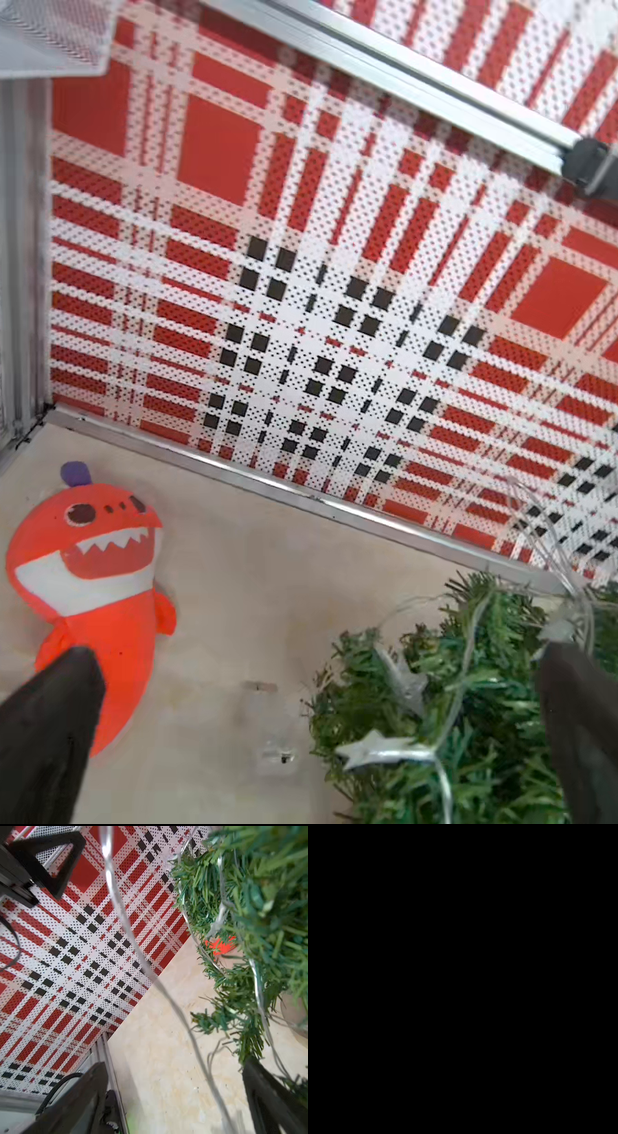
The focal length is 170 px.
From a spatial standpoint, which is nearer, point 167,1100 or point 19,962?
point 167,1100

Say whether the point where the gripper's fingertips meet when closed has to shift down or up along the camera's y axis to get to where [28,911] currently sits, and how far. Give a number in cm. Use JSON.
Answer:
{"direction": "up", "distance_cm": 20.4}

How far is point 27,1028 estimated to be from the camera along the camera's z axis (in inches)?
21.42

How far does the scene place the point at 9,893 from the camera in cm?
18.2

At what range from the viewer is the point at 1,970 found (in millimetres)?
475

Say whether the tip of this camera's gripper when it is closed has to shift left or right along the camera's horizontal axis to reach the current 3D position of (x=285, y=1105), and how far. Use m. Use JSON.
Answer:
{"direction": "right", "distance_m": 0.037}

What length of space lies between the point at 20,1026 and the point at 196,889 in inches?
23.64

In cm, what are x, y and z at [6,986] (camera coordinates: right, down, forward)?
(-37.4, 1.6, 49.0)

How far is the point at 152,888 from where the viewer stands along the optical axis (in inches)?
21.41

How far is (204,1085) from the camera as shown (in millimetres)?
301

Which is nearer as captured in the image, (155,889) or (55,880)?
(55,880)

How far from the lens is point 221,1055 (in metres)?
0.31

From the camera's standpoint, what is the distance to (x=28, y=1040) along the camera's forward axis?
0.56 meters

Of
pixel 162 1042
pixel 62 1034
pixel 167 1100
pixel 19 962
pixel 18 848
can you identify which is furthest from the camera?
pixel 62 1034

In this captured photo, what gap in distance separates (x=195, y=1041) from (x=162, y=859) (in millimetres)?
501

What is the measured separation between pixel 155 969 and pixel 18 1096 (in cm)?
57.5

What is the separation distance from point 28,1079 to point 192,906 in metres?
0.71

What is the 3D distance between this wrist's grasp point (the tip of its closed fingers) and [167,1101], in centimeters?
29.6

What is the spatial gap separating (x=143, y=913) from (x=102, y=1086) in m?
0.53

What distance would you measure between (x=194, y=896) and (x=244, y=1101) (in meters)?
0.28

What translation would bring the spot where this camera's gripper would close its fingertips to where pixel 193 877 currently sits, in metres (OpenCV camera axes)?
(0.022, -0.128, 0.043)

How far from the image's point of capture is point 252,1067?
0.08 meters

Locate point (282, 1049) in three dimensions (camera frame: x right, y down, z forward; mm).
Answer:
(197, 99, 246)

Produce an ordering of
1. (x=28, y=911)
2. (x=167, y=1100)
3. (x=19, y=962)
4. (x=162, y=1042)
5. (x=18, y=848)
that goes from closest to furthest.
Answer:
1. (x=18, y=848)
2. (x=167, y=1100)
3. (x=162, y=1042)
4. (x=28, y=911)
5. (x=19, y=962)

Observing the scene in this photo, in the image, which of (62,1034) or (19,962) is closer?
(19,962)

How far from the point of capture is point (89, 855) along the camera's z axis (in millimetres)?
458

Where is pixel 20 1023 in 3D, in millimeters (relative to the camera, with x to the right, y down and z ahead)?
(-371, 113, 533)
